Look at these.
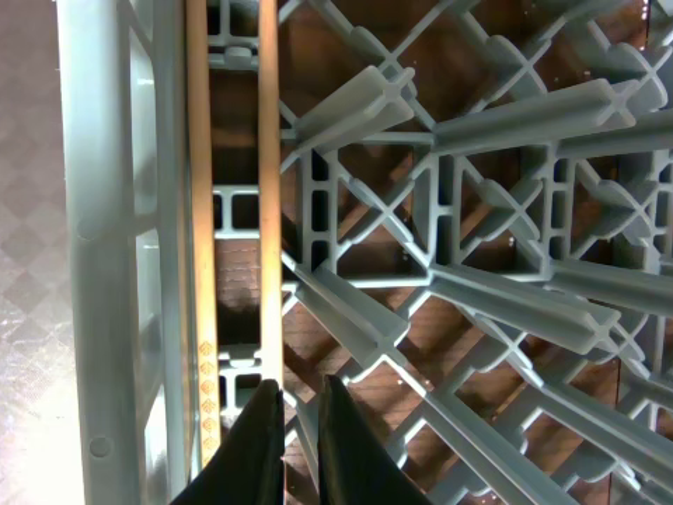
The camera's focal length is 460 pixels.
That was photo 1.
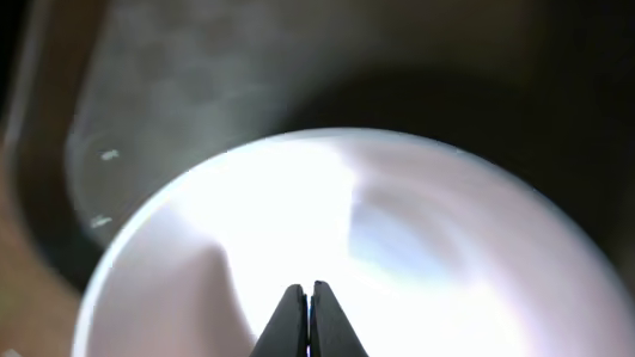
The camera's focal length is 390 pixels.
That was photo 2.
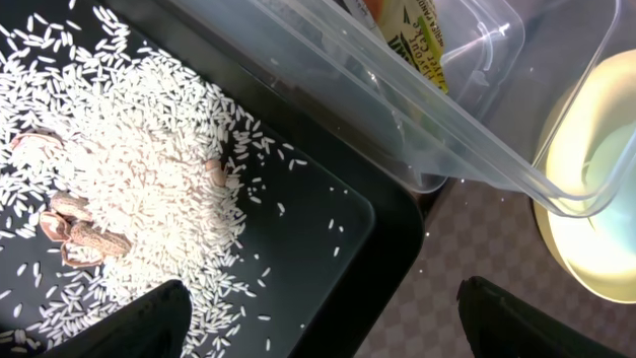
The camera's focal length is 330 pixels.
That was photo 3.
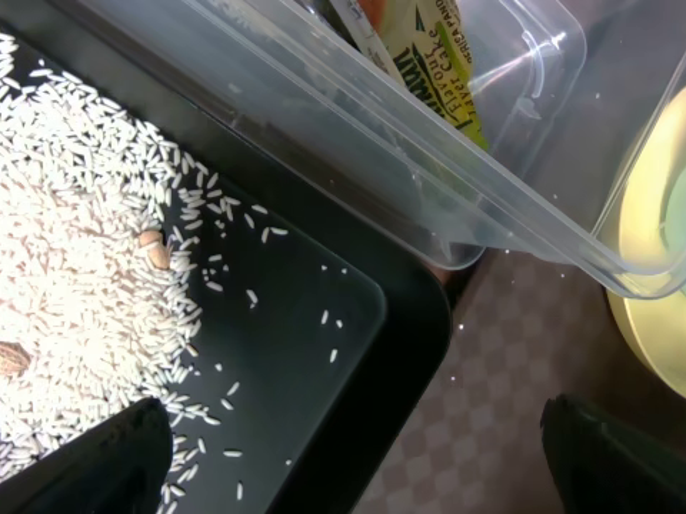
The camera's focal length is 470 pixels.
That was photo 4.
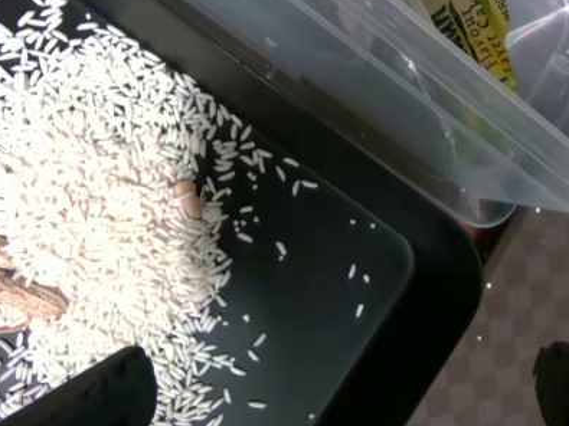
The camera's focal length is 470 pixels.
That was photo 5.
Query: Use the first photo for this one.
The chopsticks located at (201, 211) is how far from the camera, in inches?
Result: about 5.9 in
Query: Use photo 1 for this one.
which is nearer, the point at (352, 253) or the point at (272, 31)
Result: the point at (272, 31)
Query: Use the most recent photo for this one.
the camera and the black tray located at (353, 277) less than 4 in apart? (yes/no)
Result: no
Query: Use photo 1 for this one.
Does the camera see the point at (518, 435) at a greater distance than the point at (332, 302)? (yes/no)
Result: yes
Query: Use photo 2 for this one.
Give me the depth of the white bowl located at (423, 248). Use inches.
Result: about 4.9 in
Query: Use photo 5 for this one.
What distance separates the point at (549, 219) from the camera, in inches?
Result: about 8.4 in
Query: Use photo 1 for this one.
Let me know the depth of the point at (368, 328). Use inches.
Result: about 4.0 in
